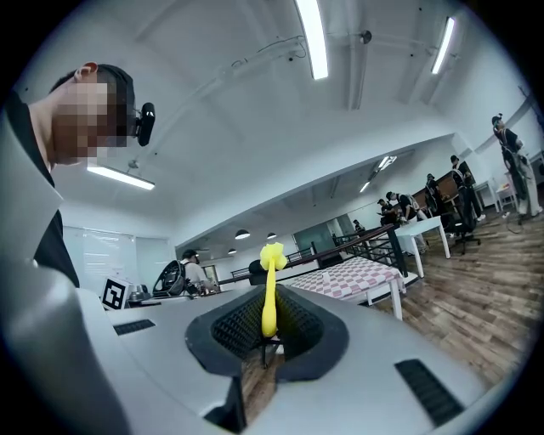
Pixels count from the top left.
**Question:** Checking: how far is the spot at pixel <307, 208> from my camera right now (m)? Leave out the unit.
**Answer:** 6.163

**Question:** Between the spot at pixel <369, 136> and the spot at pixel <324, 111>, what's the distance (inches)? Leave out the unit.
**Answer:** 36.5

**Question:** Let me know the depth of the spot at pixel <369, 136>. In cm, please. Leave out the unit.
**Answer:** 153.7

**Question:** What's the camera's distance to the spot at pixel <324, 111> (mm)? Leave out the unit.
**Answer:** 1828

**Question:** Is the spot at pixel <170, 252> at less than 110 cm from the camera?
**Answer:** nope

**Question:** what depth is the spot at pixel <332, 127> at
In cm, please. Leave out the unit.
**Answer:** 175.2

